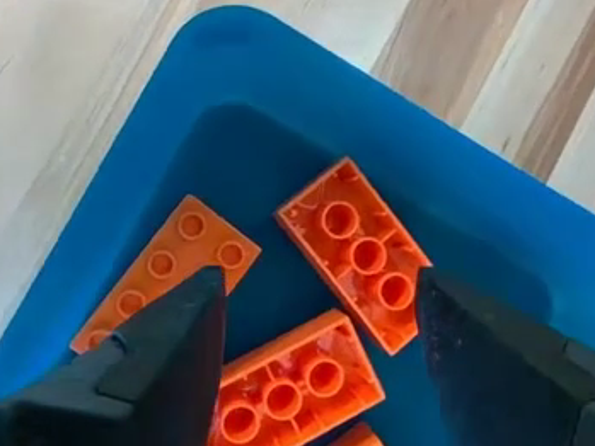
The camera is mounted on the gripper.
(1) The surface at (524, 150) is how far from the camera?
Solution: Somewhere near 223 mm.
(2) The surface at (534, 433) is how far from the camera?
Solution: Somewhere near 69 mm.
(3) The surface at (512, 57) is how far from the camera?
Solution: Somewhere near 221 mm.
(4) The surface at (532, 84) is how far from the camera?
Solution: Somewhere near 223 mm.
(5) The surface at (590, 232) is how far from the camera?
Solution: Somewhere near 170 mm.
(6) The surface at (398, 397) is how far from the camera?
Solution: Somewhere near 216 mm.
